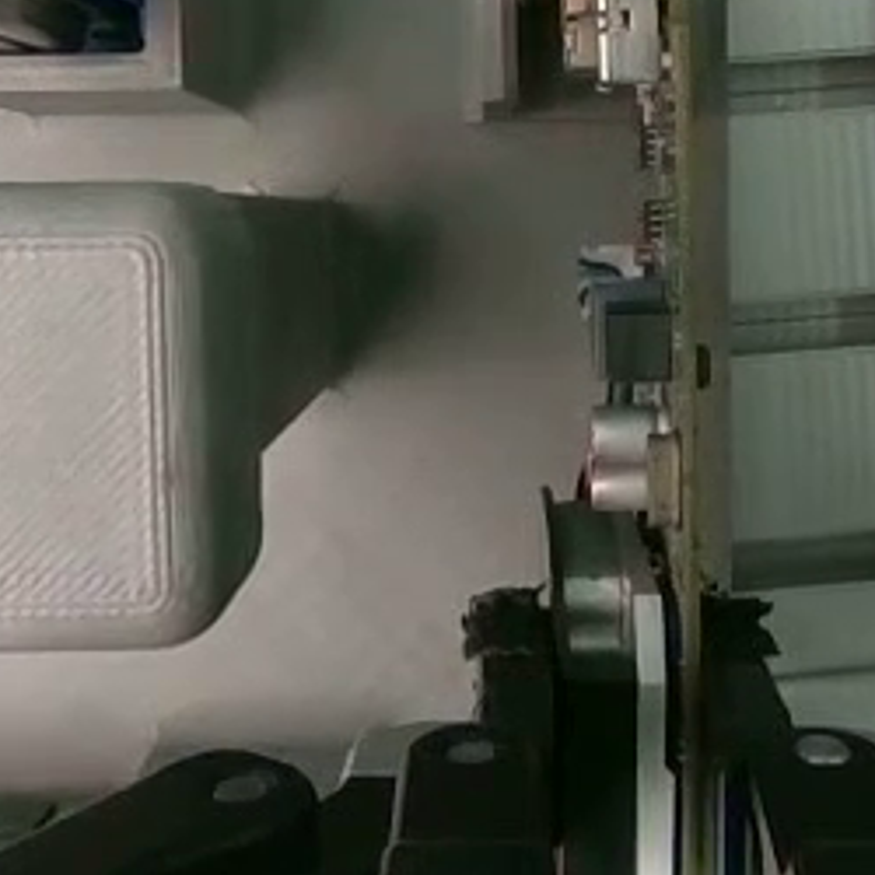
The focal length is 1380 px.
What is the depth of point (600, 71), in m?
0.149
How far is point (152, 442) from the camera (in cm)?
8.2
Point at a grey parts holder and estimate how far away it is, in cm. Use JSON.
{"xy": [26, 386], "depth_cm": 8.1}
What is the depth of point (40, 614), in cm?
8.2
